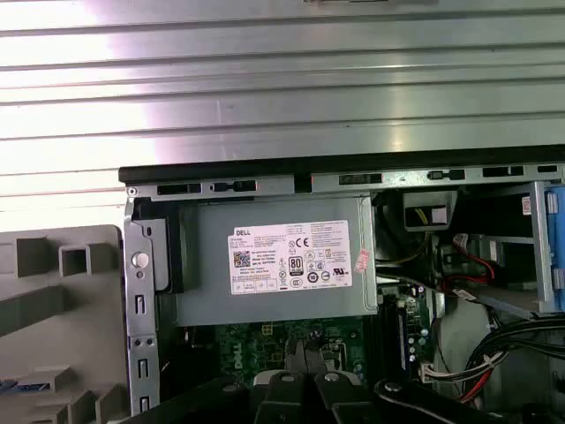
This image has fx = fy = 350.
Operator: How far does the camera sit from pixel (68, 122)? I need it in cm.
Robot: It's about 38.1 centimetres away.
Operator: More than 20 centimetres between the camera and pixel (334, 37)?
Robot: Yes.
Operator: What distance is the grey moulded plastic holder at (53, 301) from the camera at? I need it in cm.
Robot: Its depth is about 35.6 centimetres.
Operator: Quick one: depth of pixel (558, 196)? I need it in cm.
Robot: It's roughly 22.2 centimetres from the lens.
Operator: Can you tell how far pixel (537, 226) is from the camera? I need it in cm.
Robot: 22.4 centimetres or so.
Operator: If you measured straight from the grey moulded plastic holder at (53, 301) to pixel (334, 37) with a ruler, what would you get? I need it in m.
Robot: ~0.412 metres
